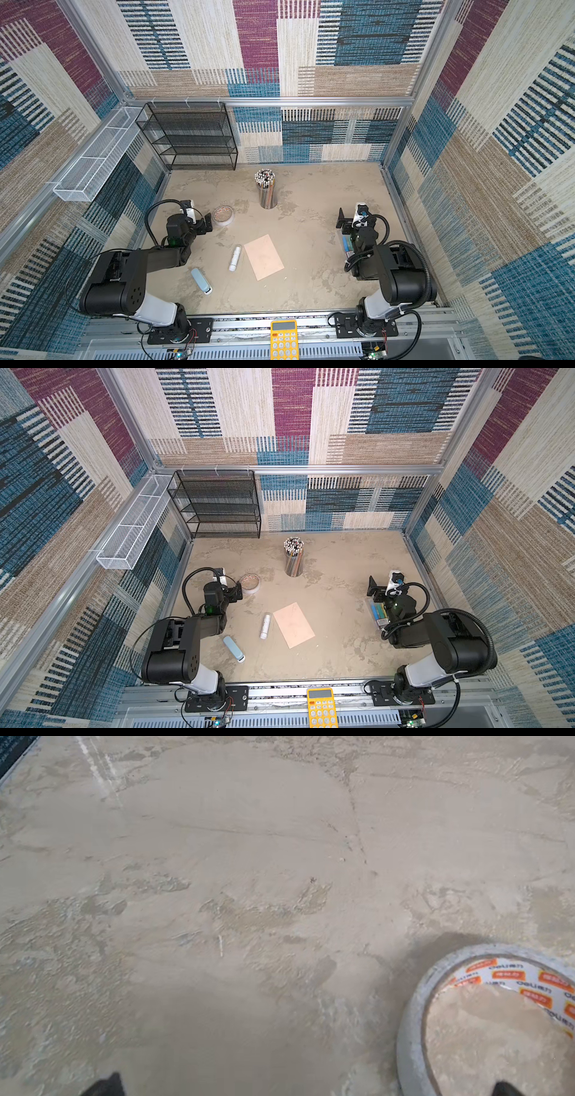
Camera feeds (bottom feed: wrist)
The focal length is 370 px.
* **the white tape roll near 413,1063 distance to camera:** 14.3 cm.
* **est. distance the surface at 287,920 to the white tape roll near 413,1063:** 9.4 cm.
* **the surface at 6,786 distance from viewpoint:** 27.4 cm.
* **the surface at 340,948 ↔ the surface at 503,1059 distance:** 8.6 cm.
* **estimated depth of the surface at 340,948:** 19.7 cm.
